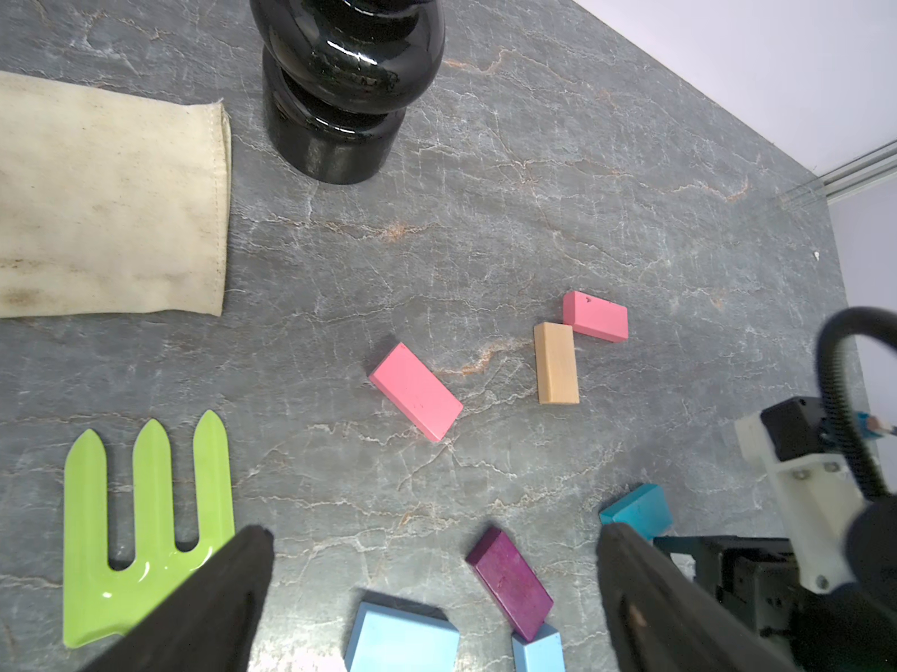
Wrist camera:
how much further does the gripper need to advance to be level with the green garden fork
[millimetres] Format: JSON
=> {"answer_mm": 41}
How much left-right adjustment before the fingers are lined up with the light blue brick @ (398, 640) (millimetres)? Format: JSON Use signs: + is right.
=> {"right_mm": -15}
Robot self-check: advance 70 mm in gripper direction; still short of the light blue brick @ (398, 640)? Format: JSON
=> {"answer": false}
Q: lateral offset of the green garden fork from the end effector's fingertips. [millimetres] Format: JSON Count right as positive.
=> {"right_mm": -146}
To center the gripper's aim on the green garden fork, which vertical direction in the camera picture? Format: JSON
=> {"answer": "down"}
